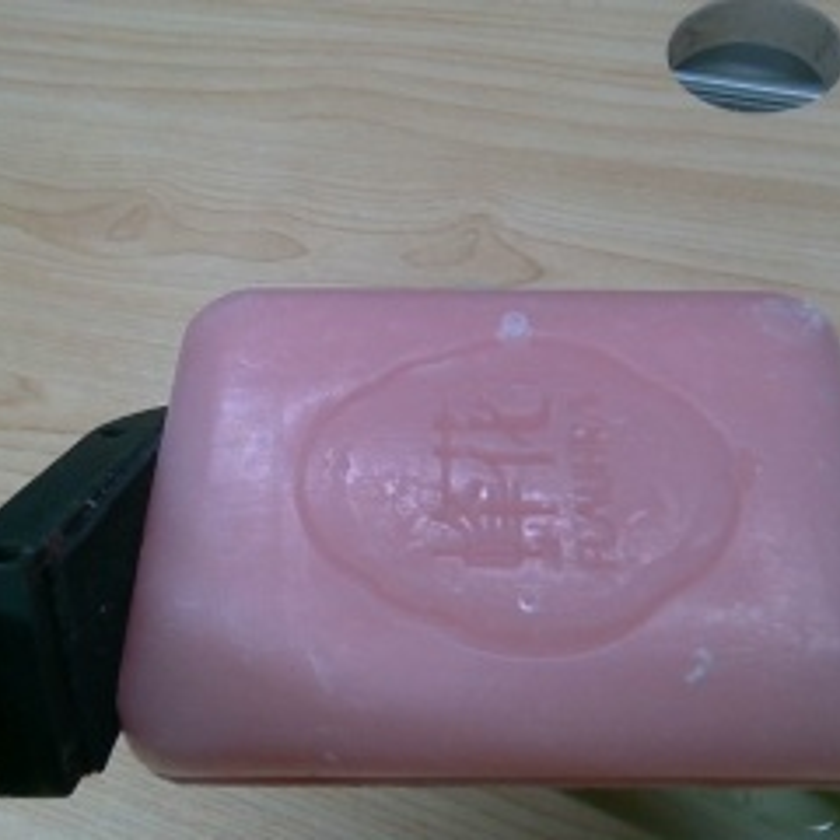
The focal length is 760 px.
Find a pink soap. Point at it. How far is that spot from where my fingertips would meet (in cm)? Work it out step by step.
Where the fingertips would meet: at (499, 478), depth ≈ 11.2 cm
Pink soap: at (523, 533), depth ≈ 7.4 cm
Ahead = object depth − fingertip depth = 7.4 − 11.2 = -3.8 cm
Right of the fingertips ≈ -0.1 cm
Down from the fingertips ≈ 0.3 cm
Distance = √(ahead² + right² + down²) = √((-3.8)² + (-0.1)² + 0.3²) = 3.8 cm
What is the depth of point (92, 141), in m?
0.25
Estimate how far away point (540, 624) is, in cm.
7.0
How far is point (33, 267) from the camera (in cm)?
22.7
